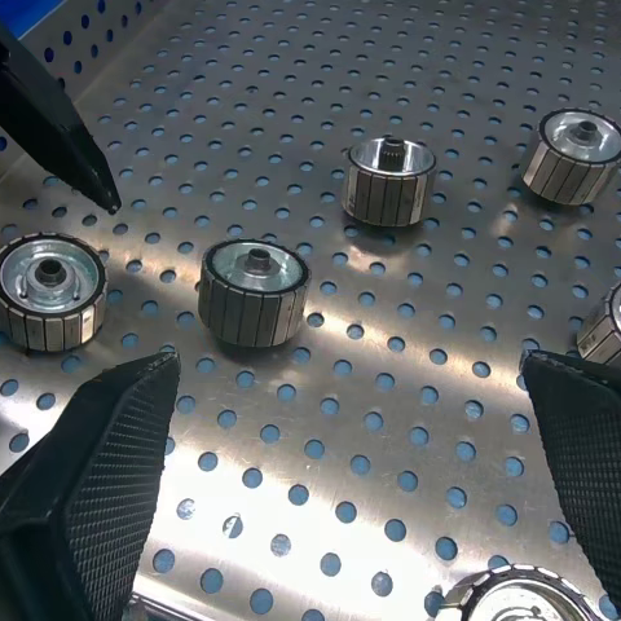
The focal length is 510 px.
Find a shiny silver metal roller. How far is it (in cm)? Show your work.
Pixel: (578, 148)
Endpoints: (552, 200), (596, 114)
Span in the image = sqrt((596 - 552)^2 + (200 - 114)^2) = 97 px
True span ≈ 4.5 cm
Distance from the camera = focal length * true span / span in the image = 510 * 4.5 / 97 = 23.7 cm
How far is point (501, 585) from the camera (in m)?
0.130
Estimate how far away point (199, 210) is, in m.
0.234
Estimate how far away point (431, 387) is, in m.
0.190
